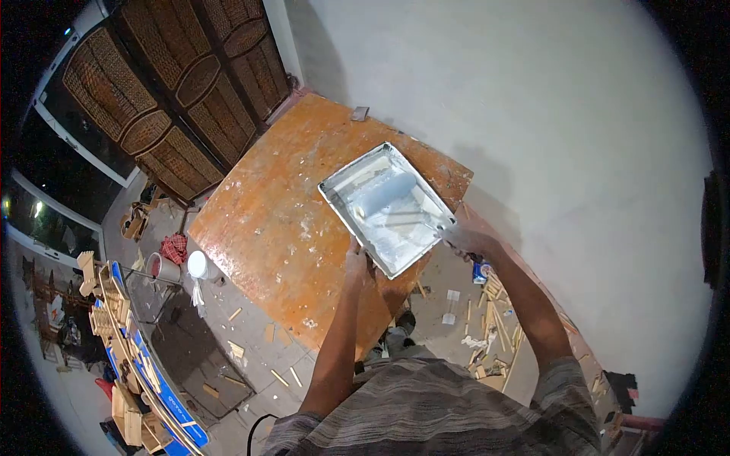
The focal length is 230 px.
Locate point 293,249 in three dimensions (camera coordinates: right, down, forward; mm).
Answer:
(-221, 63, 706)

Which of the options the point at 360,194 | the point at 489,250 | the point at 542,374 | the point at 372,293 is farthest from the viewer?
the point at 360,194

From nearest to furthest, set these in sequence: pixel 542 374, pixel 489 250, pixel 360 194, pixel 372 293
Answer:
pixel 542 374, pixel 489 250, pixel 372 293, pixel 360 194

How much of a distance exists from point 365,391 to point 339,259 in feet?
1.37

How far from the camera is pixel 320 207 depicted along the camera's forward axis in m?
0.75

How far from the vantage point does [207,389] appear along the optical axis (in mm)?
1124

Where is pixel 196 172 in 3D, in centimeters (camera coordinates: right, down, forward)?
(-127.7, -43.1, 140.1)

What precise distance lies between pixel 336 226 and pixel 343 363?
1.435 ft

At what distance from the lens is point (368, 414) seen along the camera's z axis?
25.2 cm

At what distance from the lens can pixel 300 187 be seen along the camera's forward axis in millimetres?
772

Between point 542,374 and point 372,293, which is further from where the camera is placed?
point 372,293

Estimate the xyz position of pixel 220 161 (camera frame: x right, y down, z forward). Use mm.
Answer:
(-1103, -522, 1497)

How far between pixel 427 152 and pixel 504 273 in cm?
56.0

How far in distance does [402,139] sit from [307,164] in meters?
0.37

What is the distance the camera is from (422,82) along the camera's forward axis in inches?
41.58

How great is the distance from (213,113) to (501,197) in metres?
1.95

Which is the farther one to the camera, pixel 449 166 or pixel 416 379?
pixel 449 166

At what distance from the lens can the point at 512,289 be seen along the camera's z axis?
38.4cm

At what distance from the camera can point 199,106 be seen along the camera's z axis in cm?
104.0

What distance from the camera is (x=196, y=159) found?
4.275 ft

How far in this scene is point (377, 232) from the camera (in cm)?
69.5

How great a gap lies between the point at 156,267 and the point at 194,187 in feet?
2.36

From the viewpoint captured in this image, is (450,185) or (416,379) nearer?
(416,379)
